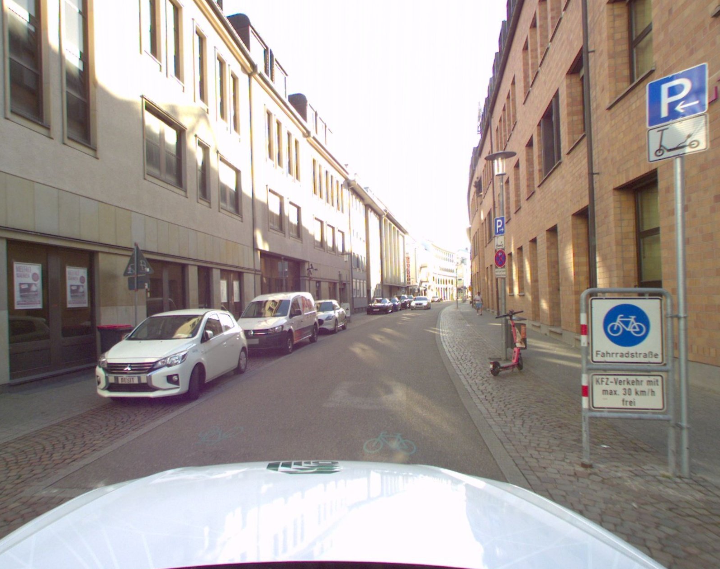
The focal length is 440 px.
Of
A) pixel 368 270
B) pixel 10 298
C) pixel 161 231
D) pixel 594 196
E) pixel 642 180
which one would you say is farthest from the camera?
pixel 368 270

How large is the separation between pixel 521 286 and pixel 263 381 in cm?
1623

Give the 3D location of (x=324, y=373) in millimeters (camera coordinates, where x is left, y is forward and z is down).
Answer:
(774, 8806, 1771)

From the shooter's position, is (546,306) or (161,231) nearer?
(161,231)

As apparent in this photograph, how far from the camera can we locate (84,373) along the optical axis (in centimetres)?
873

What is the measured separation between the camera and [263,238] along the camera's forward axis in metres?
20.5

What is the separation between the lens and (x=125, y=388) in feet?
20.7

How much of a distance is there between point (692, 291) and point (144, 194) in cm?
1174

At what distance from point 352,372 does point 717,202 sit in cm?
613

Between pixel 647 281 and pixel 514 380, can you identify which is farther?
pixel 647 281

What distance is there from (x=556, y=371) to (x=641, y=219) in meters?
3.40

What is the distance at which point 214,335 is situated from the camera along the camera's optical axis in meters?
7.70

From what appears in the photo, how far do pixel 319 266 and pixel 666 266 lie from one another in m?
23.5

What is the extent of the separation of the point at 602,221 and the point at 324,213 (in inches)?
919

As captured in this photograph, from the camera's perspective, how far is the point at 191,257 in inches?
540

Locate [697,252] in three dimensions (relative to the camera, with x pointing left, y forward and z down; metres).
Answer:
(-4.92, 7.37, -0.47)

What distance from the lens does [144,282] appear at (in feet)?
33.3

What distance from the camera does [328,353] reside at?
1174cm

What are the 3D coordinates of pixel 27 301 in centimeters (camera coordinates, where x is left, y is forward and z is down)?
(638, 754, 32)

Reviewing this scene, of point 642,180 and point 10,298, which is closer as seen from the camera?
point 10,298

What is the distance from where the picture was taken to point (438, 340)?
49.0 ft

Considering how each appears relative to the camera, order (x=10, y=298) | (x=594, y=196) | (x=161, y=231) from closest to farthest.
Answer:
1. (x=10, y=298)
2. (x=594, y=196)
3. (x=161, y=231)

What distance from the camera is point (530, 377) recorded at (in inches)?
343
